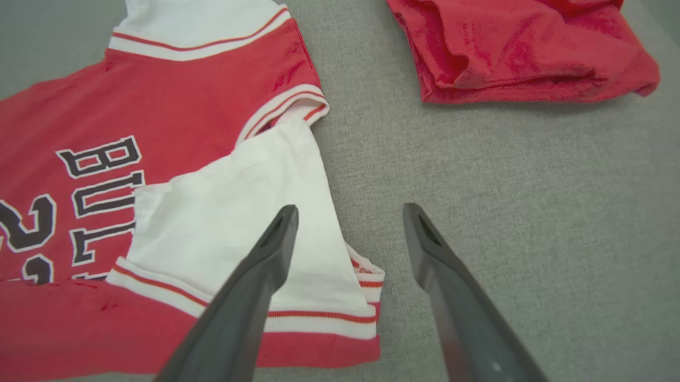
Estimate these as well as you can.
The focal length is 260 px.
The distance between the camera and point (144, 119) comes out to 20.0 centimetres.
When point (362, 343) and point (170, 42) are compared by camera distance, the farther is point (170, 42).
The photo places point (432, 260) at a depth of 8.0 centimetres.
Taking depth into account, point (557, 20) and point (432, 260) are 18.2 centimetres apart.
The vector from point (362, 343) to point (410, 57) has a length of 19.6 centimetres.
